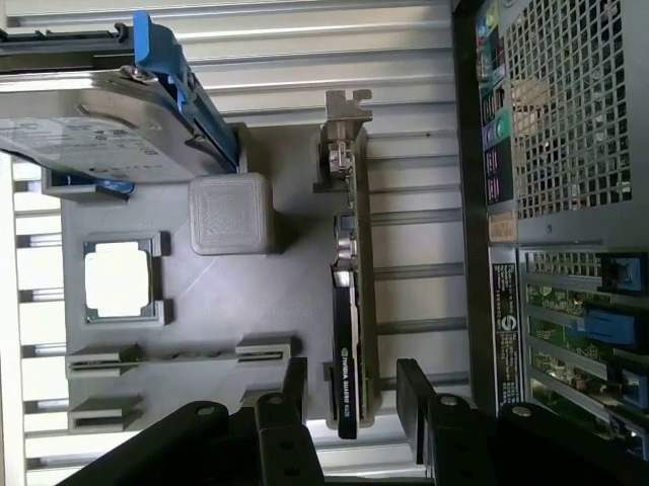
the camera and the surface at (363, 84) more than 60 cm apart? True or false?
False.
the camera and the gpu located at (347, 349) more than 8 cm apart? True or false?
True.
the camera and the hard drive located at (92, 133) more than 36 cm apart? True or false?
False.
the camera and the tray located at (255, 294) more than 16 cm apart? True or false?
True.
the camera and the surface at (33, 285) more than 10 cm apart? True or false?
True.
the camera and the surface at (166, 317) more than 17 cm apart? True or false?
True.
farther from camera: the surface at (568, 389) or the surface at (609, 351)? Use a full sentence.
Between the surface at (568, 389) and the surface at (609, 351), the one lying at greater depth is the surface at (568, 389).
